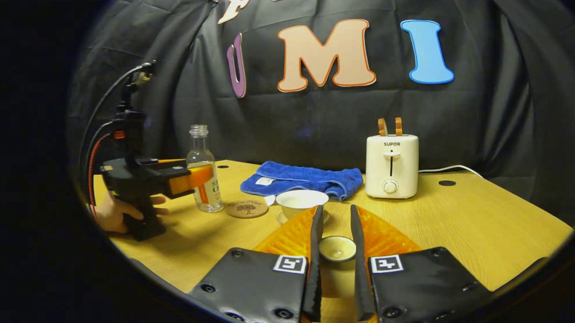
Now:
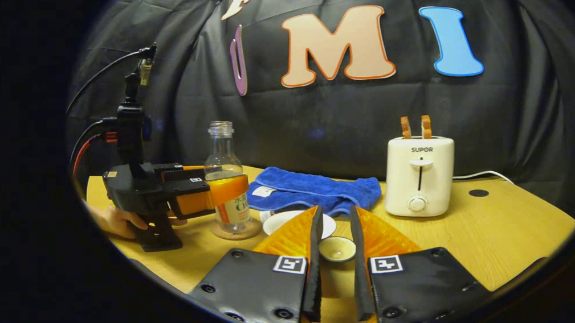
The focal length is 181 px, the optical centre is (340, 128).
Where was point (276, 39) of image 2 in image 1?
[272, 47]
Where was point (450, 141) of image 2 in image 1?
[415, 137]
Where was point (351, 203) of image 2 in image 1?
[339, 187]
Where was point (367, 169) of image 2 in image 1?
[350, 161]
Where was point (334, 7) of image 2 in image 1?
[325, 19]
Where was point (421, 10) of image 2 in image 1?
[403, 23]
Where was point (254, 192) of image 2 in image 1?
[257, 182]
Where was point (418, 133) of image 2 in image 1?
[392, 132]
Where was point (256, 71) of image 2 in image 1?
[253, 76]
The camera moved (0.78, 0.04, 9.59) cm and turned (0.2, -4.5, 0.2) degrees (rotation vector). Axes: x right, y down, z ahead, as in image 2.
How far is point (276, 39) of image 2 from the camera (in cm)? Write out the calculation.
Match in image 1: (272, 47)
Lens distortion: too large to triangulate
Depth ≈ 59.8 cm
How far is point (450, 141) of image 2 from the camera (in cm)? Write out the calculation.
Match in image 1: (415, 137)
Lens distortion: too large to triangulate
Depth ≈ 26.5 cm
